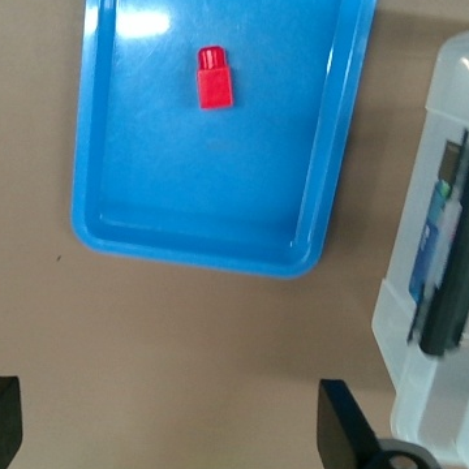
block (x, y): (215, 78)
